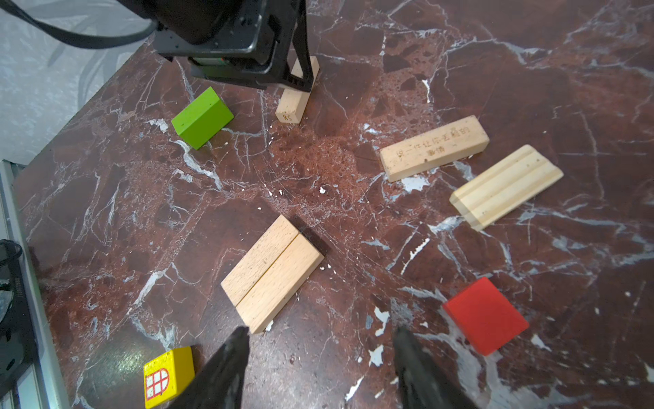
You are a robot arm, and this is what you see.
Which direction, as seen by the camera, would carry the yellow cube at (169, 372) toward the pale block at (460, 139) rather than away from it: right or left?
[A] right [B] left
A
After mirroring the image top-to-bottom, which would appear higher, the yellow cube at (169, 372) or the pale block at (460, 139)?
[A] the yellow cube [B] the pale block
A
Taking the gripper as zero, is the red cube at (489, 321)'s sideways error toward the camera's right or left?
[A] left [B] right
B
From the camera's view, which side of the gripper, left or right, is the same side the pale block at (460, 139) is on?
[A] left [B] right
B
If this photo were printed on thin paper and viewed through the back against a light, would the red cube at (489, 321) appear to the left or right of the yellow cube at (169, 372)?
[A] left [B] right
A
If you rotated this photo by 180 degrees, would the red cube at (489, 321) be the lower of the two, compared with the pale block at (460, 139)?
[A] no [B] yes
A
